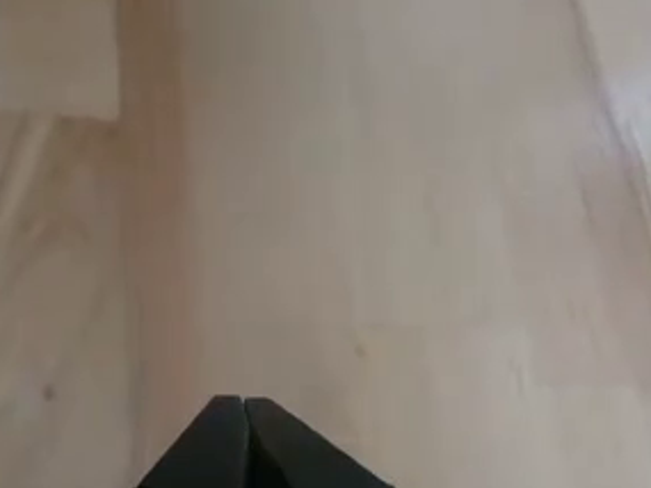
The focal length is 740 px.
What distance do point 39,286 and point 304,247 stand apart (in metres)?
0.059

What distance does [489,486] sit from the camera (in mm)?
162

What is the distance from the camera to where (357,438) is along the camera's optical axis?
0.502ft

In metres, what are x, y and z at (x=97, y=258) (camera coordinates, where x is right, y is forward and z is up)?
(-0.046, 0.144, -0.003)

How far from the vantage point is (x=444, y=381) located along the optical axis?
0.549 feet

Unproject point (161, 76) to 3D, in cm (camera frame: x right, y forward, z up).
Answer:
(-3.8, 16.9, 3.8)

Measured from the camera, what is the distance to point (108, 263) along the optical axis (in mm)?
145

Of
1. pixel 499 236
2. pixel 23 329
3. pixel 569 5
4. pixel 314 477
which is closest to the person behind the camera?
pixel 314 477

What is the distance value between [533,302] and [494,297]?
11 millimetres

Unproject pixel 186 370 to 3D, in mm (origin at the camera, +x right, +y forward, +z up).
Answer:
(-28, 143, -25)

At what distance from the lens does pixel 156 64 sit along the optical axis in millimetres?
169

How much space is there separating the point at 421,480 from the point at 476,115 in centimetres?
9.7

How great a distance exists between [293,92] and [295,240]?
3.9 centimetres

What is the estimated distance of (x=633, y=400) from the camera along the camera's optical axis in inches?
7.37

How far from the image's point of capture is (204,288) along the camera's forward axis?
0.499 feet

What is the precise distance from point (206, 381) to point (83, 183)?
0.160ft

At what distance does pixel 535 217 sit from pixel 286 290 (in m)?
0.072

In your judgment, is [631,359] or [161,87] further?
[631,359]

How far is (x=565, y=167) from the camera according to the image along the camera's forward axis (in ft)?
0.687

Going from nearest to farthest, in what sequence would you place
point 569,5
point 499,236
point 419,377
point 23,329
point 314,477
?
point 314,477 < point 23,329 < point 419,377 < point 499,236 < point 569,5

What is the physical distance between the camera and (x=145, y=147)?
15.9 cm

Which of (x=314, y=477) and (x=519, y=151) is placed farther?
(x=519, y=151)
